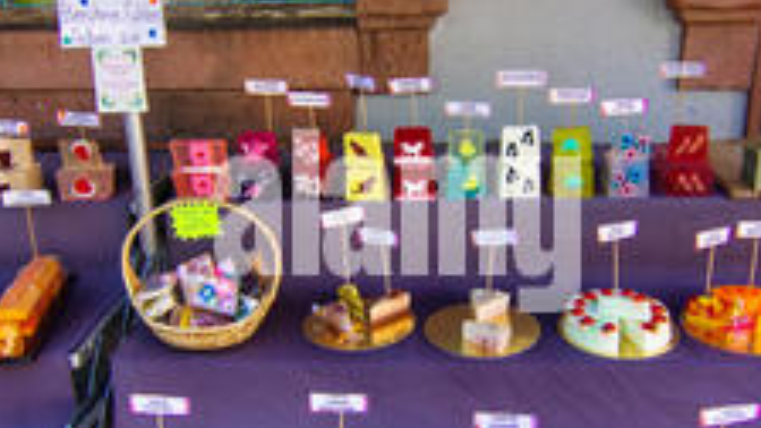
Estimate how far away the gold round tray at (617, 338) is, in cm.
244.3
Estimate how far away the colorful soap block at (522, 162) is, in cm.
265.0
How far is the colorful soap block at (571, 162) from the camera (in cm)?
269.7
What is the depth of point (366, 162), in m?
2.662
